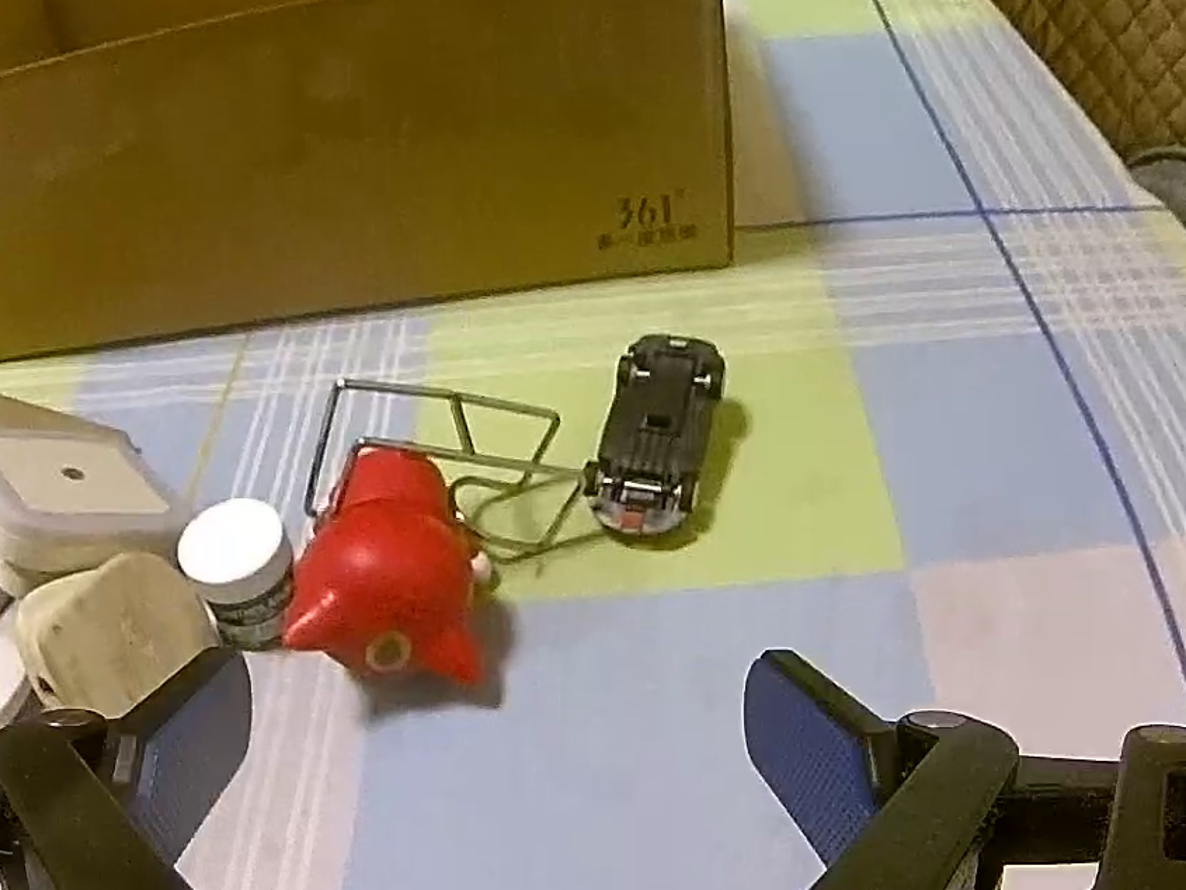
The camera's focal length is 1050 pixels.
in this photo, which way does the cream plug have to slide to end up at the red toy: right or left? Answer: right
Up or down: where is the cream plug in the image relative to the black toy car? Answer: down
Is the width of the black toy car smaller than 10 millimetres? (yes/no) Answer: No.
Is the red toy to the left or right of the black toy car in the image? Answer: left
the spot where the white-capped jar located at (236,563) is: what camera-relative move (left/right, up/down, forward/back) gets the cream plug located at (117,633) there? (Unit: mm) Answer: 30 right, 18 up and 15 forward
